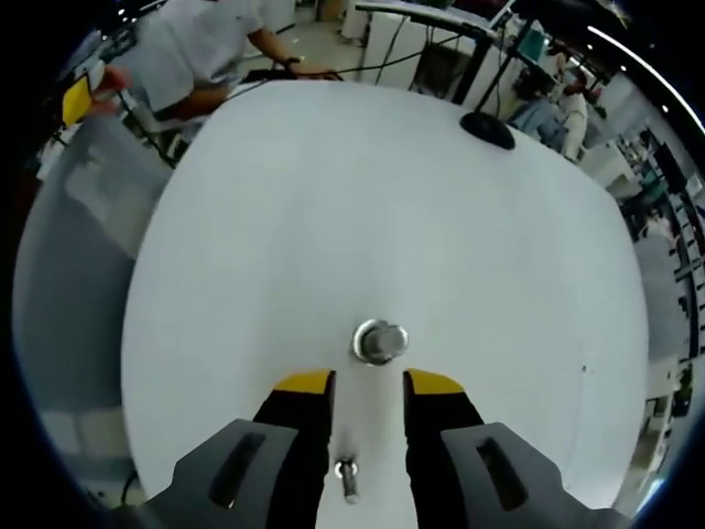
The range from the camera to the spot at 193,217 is 0.199 m.
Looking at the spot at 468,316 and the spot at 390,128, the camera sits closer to the spot at 468,316.
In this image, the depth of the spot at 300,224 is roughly 0.210 m.
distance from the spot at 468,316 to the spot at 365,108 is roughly 0.311 m
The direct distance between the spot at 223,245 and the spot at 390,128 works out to 0.254 m.
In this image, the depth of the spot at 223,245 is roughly 0.193 m.
